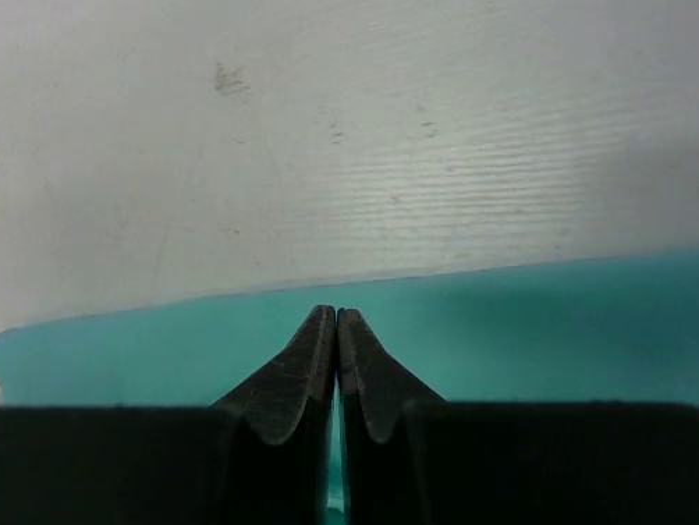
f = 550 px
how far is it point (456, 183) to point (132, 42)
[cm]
17.2cm
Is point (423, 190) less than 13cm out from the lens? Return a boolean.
false
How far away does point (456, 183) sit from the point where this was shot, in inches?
7.9in
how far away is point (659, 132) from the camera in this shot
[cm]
17.2cm
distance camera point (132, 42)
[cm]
25.7cm
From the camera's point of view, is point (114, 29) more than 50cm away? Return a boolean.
false
